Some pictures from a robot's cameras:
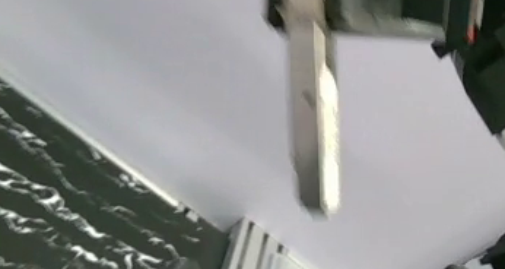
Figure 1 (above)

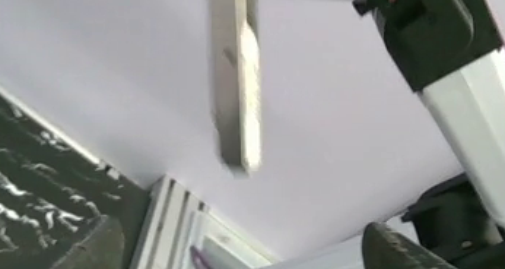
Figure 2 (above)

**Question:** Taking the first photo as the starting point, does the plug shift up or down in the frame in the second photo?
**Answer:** Up

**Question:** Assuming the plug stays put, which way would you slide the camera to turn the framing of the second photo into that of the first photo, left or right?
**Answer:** Left

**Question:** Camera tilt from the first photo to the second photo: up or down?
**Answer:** Down

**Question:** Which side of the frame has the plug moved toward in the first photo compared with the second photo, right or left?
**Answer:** Right

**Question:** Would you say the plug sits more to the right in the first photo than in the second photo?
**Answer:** Yes

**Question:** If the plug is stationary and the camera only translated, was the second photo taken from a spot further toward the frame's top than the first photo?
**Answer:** No

